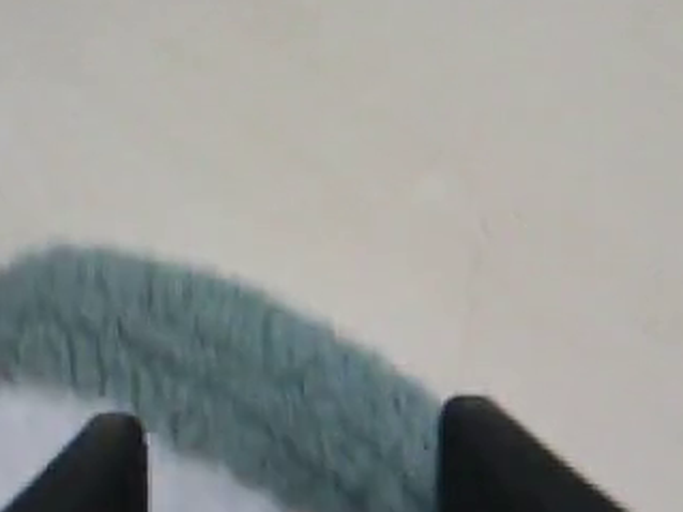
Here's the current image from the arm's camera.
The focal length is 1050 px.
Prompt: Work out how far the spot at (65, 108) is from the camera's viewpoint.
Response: The spot at (65, 108) sits about 0.411 m away.

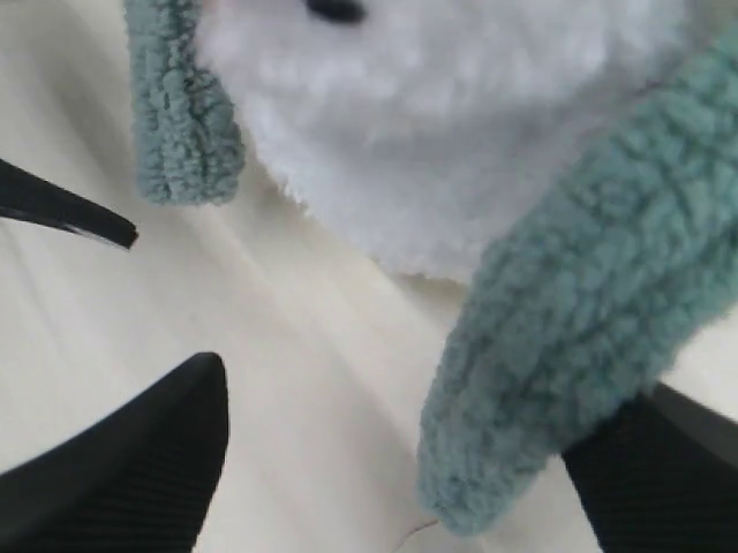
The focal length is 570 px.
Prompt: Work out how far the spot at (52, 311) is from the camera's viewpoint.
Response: The spot at (52, 311) sits about 0.262 m away.

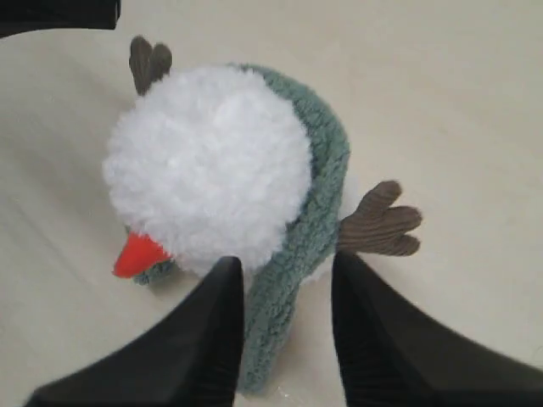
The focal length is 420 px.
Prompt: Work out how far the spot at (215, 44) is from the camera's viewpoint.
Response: The spot at (215, 44) sits about 0.446 m away.

